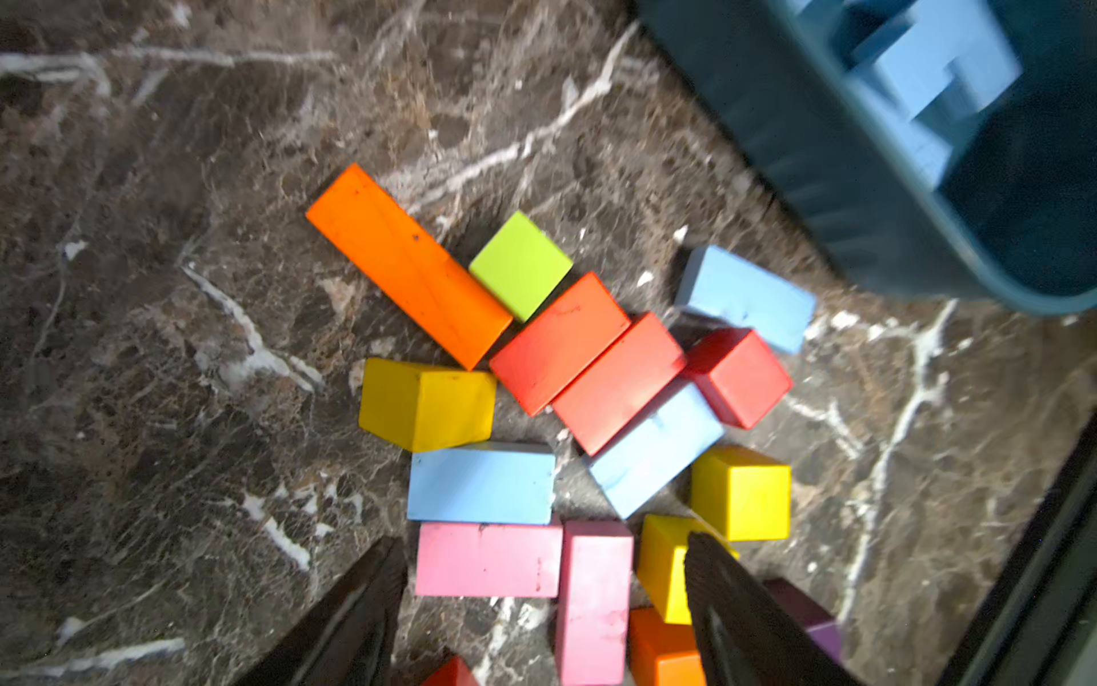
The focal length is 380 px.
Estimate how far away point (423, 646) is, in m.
0.171
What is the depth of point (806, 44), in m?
0.125
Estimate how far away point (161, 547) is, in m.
0.157
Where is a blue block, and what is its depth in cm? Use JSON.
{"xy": [480, 483], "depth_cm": 16.0}
